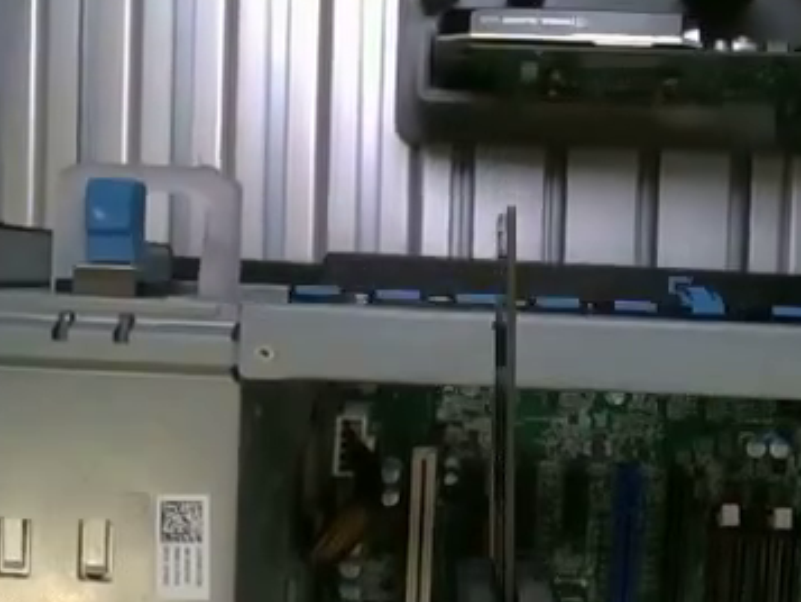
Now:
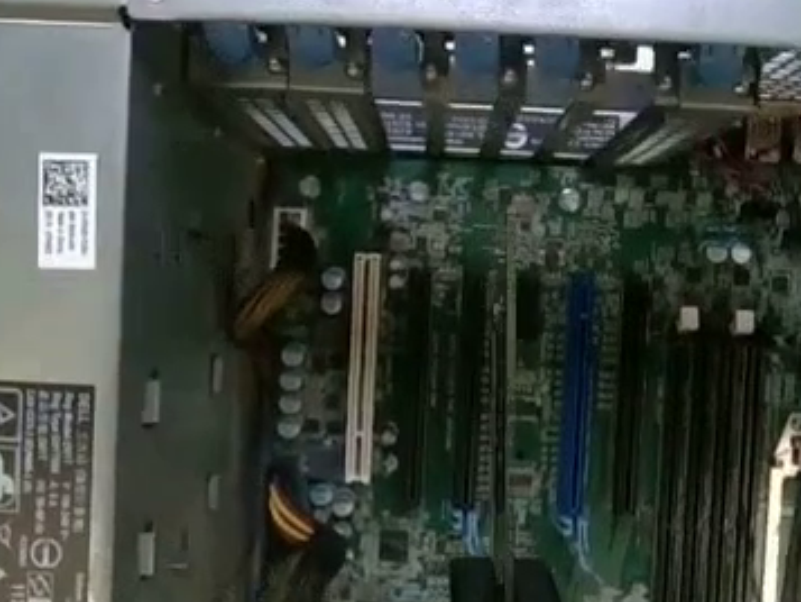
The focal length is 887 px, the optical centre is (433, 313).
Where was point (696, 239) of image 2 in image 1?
[736, 430]
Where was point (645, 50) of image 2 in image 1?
hidden
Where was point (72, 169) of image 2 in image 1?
[187, 509]
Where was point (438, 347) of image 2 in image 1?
[490, 533]
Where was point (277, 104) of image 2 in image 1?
hidden
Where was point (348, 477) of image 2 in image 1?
out of view
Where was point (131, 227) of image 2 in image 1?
[239, 552]
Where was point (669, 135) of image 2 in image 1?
hidden
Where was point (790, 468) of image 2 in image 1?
out of view
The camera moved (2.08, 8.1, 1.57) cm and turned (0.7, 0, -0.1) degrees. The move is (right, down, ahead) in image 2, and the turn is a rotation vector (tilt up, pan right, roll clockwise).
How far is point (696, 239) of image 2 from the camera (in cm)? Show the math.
Same point in image 1: (736, 430)
Lens distortion: small
With the camera's turn undone = (736, 430) rotated by (-0.7, 0, 0.1) degrees = (736, 442)
Shift in y = 442 - 239 = 203 px
Pixels from centre = 442 - 313 = 129 px
Depth = (focal length * move down - pixels from centre * move ahead) / shift = (887 * 8.1 - 129 * 1.57) / 203 = (7184.7 - 202.53) / 203 = 6982.17 / 203 = 34.4 cm
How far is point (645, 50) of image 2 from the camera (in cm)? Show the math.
Same point in image 1: hidden, so can't triangulate
Depth ~ 22.8 cm
